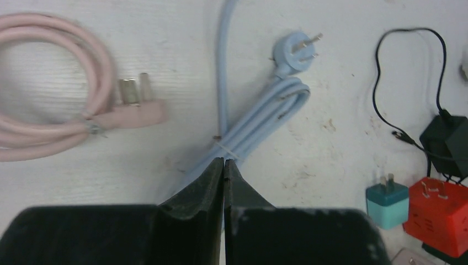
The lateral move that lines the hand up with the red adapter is 237mm to the right.
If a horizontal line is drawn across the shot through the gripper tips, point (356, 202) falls below it.
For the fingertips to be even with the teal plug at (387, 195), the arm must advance 38mm.
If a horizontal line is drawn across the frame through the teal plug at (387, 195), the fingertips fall above it.
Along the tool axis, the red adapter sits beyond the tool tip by 13mm.
